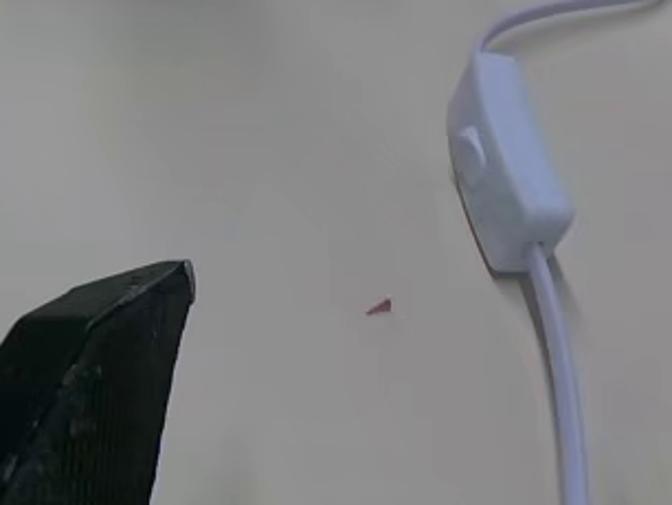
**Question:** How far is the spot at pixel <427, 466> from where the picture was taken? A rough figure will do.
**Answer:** 18 centimetres

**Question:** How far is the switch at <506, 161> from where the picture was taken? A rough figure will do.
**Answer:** 20 centimetres

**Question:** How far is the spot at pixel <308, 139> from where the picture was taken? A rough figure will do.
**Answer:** 22 centimetres

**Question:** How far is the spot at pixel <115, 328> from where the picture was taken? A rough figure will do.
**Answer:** 8 centimetres

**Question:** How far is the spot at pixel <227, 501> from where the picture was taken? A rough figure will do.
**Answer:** 17 centimetres

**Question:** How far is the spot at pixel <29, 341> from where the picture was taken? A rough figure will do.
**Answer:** 8 centimetres

